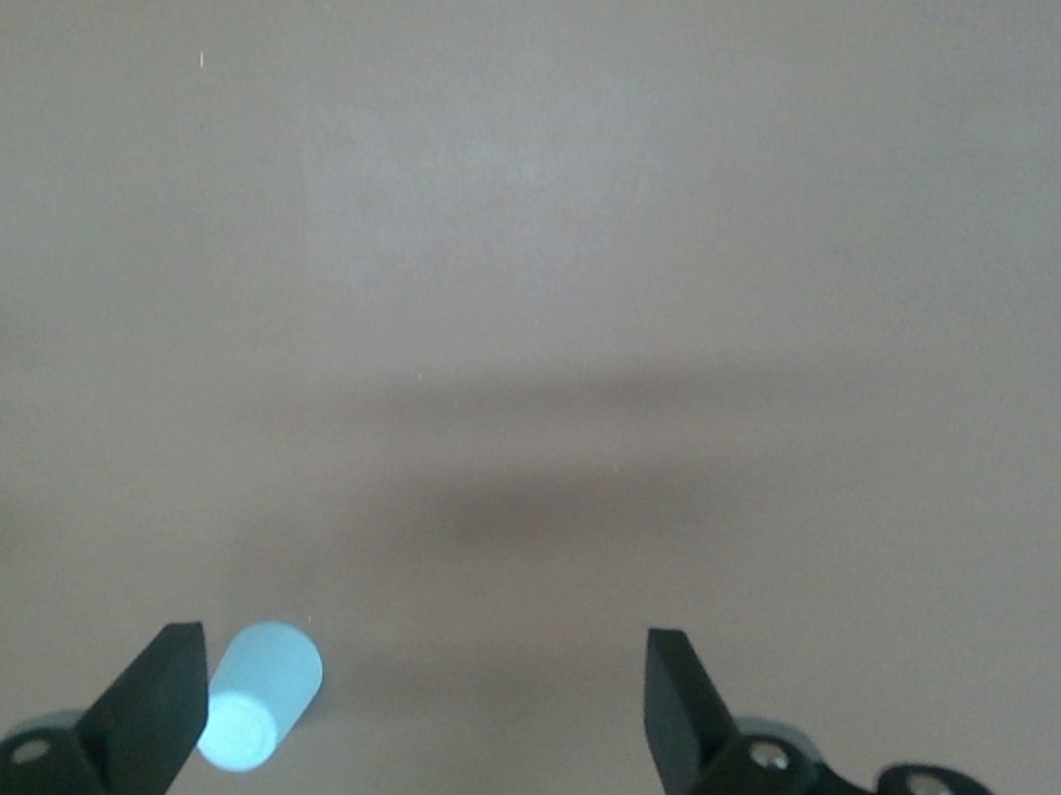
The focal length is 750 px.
Lengthwise, the light blue cup at (271, 670) comes in at around 4 inches.
The z-distance from the camera to the light blue cup at (271, 670) is 20 inches.
